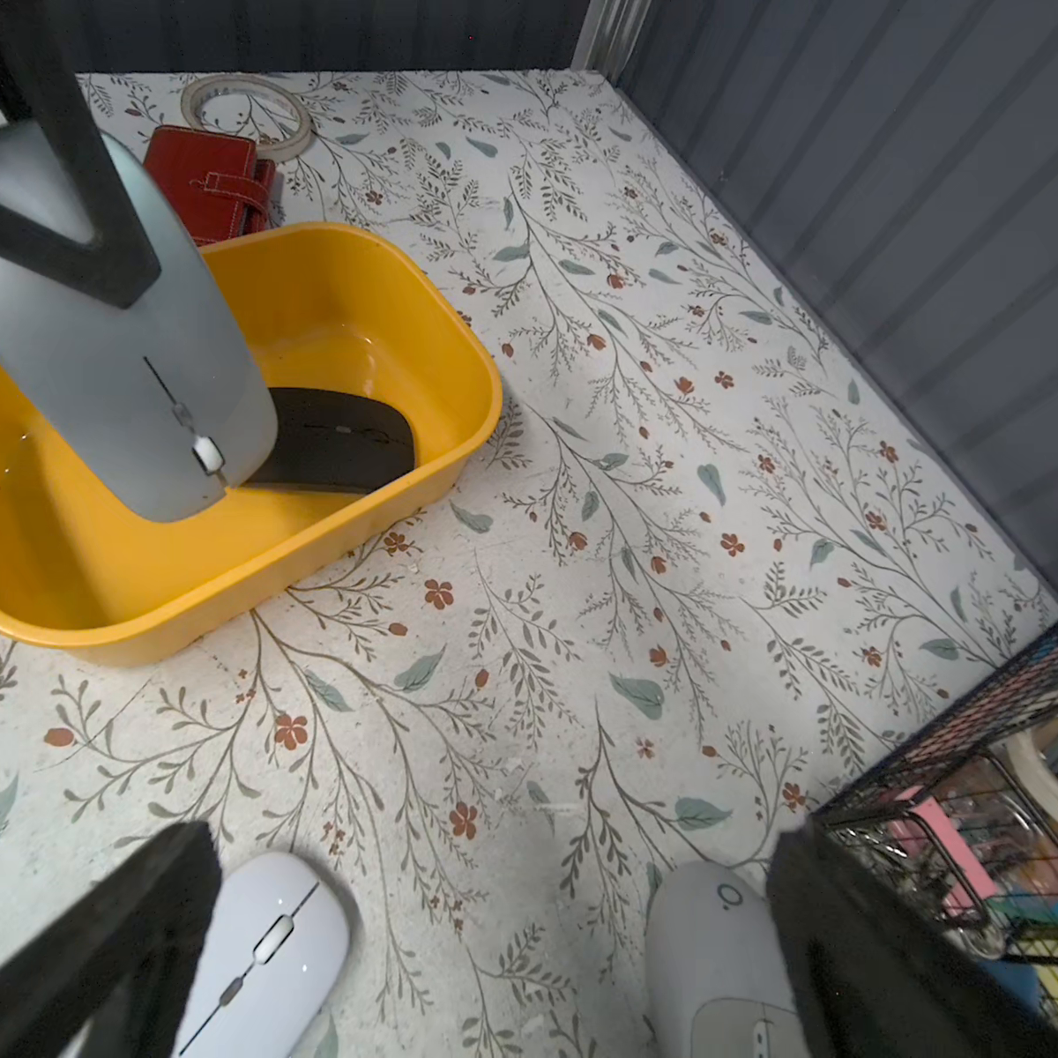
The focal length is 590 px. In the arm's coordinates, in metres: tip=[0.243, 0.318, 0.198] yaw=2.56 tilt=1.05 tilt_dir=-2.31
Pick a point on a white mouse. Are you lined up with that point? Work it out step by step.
White mouse: at (276, 945)
Where the gripper would land if lowered vertically: (385, 895)
Error right in the image ≈ -0.040 m
Error up in the image ≈ -0.016 m
Image right, in the arm's axes = (cos(yaw), sin(yaw)) = (cos(2.56), sin(2.56)) = (-0.836, 0.549)
Image up, in the arm's axes = (-sin(yaw), cos(yaw)) = (-0.549, -0.836)
Move = error right × image right + error up × image up = -0.040 × (-0.836, 0.549) + (-0.016) × (-0.549, -0.836) = (0.042, -0.009) m
Target = tip + move = (0.243, 0.318) + (0.042, -0.009) = (0.285, 0.309) m
Distance to move = √(0.042² + (-0.009)²) = 0.043 m
Lined up (within 0.02 m)? 0.043 ≥ 0.02, so no
